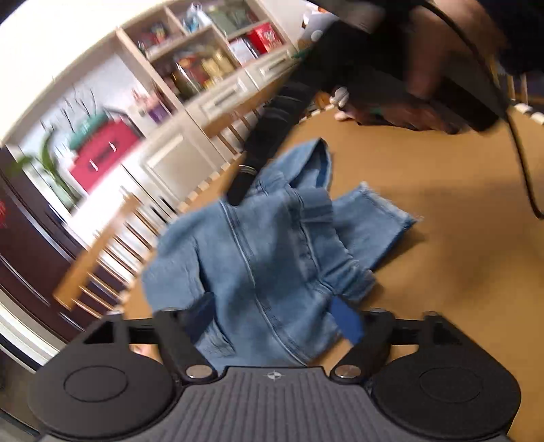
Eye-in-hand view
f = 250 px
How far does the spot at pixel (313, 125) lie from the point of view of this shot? around 50.2 cm
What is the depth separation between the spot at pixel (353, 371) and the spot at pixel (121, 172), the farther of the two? around 96.5 cm
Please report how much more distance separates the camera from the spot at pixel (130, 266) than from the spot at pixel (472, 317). around 99.0 cm
